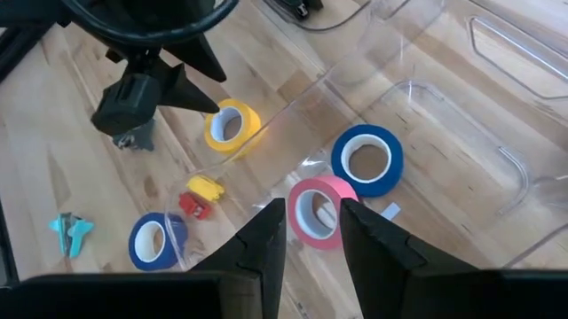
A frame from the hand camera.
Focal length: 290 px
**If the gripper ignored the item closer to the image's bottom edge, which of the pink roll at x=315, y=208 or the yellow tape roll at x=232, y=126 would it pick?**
the yellow tape roll

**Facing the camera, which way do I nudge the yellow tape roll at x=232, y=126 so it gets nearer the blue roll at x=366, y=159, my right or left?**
left

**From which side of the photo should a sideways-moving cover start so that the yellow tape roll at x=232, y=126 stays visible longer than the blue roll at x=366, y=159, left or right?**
right

